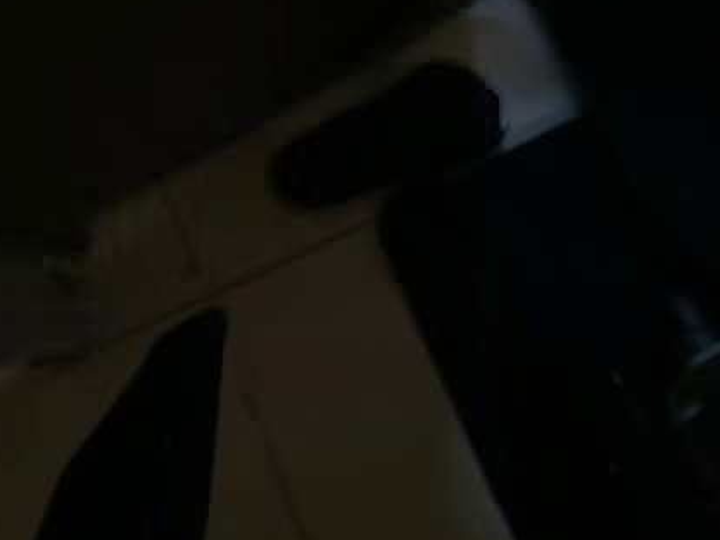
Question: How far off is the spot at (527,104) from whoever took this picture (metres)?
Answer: Roughly 0.630 metres.

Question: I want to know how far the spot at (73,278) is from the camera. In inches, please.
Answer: Roughly 28.6 inches.

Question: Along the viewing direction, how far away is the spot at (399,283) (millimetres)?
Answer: Roughly 651 millimetres.

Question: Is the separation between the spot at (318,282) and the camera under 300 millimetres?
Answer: No.

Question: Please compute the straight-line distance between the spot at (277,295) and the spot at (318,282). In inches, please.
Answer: Roughly 1.7 inches.

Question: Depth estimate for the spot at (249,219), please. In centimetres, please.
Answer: Roughly 68.1 centimetres.

